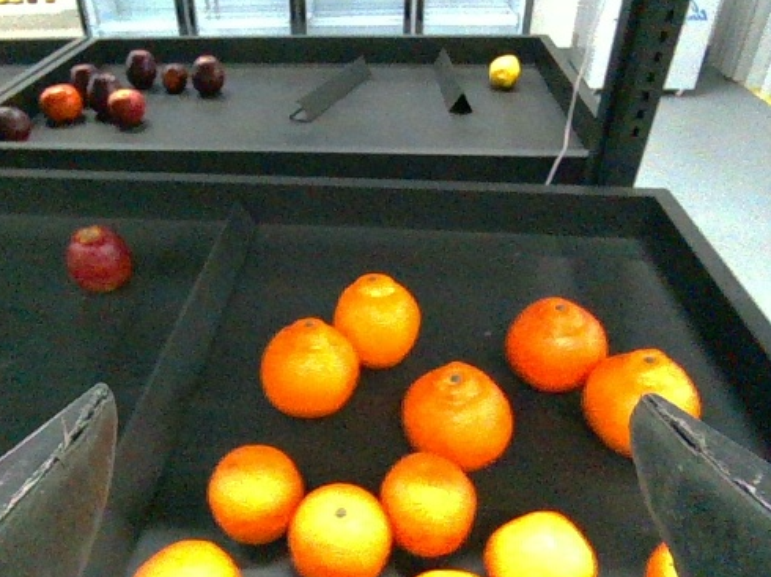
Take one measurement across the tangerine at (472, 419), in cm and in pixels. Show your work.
Actual span ≈ 10.0 cm
Edge pixels: (406, 391), (511, 436)
Span in pixels = √((511 - 406)² + (436 - 391)²) = 114 px
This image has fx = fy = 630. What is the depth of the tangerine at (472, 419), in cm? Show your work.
Distance from the camera = focal length · actual span / span in pixels = 630 · 10.0 / 114 = 55.3 cm
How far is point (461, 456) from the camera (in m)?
0.53
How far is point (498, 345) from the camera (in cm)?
70.9
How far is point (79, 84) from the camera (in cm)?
142.7
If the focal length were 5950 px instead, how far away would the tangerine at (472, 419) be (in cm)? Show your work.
Distance from the camera = focal length · actual span / span in pixels = 5950 · 10.0 / 114 = 521.9 cm
